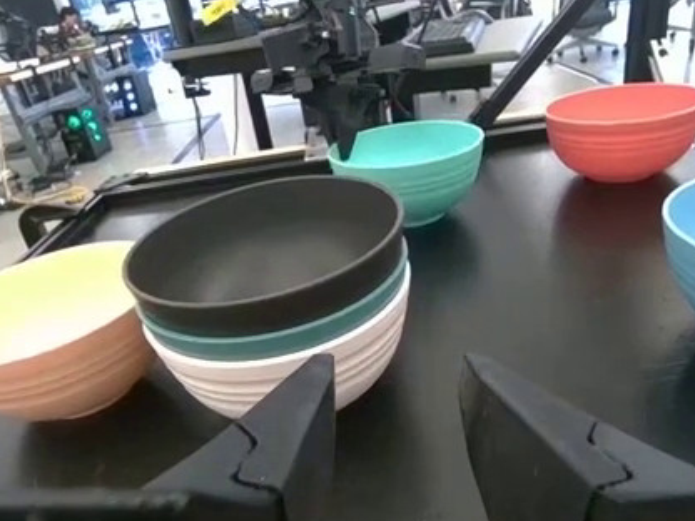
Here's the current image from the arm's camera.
**Question:** In this wrist-cam shot, is the dark green bowl at <314, 329> on the left or the right side of the fingers?
(1) right
(2) left
**Answer:** 2

